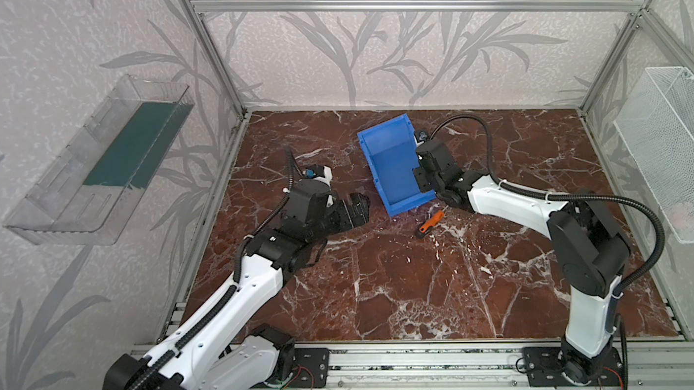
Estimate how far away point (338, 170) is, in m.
1.080
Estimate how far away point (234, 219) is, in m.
0.982
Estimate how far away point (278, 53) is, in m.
1.107
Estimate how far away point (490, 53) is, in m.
1.124
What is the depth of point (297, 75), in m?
1.170
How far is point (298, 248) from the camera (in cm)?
58.4
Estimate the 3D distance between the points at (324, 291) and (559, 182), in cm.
71.5
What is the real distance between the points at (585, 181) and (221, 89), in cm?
114.7
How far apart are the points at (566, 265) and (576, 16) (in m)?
0.774
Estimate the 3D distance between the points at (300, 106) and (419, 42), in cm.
47.9
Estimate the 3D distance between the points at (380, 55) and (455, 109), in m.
0.315
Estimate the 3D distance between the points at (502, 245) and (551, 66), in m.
0.598
